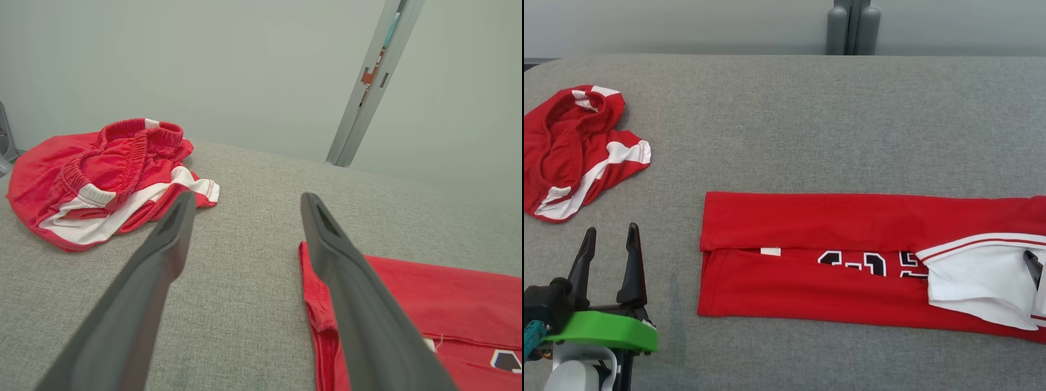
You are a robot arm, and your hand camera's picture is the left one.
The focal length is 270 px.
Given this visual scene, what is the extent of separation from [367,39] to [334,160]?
304 millimetres

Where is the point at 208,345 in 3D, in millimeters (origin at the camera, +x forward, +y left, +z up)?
(175, 35, -99)

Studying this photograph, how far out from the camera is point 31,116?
69.8 cm

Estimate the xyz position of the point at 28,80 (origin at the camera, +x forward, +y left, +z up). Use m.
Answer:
(0.643, 0.630, 0.314)

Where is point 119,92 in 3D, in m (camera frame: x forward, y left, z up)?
(0.664, 0.376, 0.276)

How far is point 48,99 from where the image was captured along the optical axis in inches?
26.46

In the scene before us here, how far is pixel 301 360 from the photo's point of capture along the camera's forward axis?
0.181 meters

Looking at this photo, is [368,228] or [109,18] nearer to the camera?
[368,228]

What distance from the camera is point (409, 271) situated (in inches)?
10.28

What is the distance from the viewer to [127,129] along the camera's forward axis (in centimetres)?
30.3

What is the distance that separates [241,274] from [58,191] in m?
0.161

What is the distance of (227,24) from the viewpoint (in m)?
0.583

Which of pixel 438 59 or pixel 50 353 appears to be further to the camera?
pixel 438 59

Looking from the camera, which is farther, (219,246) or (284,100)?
(284,100)

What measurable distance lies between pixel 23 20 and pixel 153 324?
2.873 ft

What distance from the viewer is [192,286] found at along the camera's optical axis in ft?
0.672

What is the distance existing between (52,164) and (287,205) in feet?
0.797

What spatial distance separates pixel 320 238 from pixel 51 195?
0.214m

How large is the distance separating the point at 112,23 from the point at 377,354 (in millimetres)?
776

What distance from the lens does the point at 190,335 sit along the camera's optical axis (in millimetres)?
177

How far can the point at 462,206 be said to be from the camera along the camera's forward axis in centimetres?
42.6

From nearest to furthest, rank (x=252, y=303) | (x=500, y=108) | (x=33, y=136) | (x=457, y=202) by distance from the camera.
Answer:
(x=252, y=303)
(x=457, y=202)
(x=500, y=108)
(x=33, y=136)

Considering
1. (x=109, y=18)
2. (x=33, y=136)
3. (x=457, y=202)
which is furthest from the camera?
(x=33, y=136)
